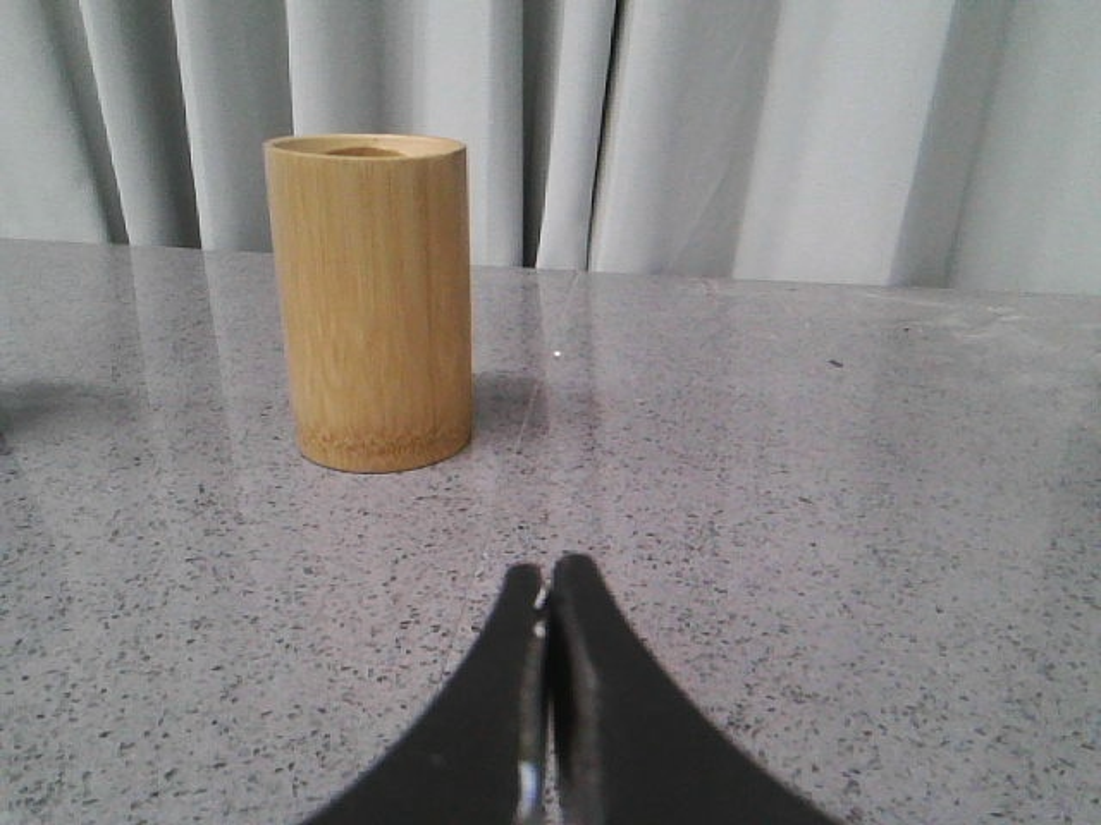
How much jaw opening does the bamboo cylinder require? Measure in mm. 76
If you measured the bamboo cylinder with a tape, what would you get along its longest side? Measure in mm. 149
